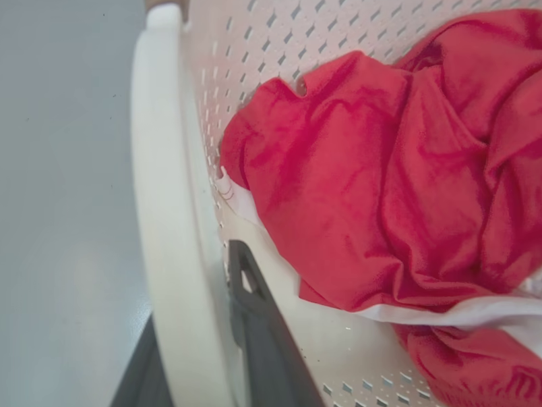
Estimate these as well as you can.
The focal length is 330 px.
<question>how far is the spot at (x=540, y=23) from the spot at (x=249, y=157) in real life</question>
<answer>162 millimeters</answer>
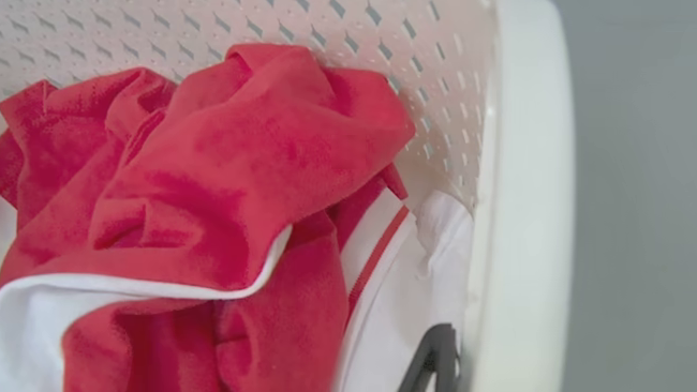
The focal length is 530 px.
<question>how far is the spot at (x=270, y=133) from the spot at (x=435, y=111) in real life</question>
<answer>53 millimeters</answer>
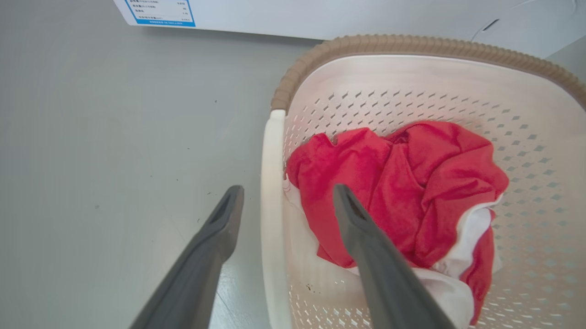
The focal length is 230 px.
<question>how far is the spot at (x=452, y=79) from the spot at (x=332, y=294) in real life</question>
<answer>239 millimeters</answer>
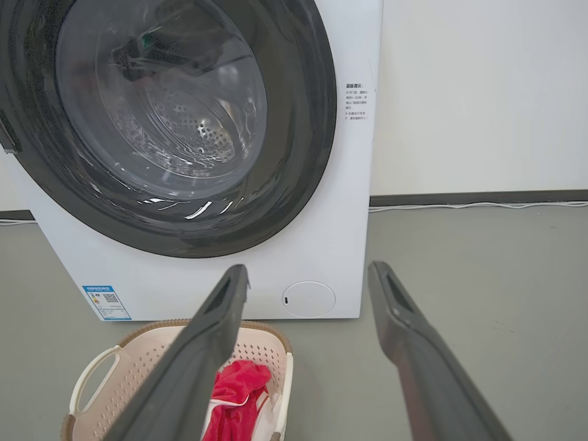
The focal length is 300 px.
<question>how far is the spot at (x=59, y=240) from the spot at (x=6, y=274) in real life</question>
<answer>594 millimeters</answer>
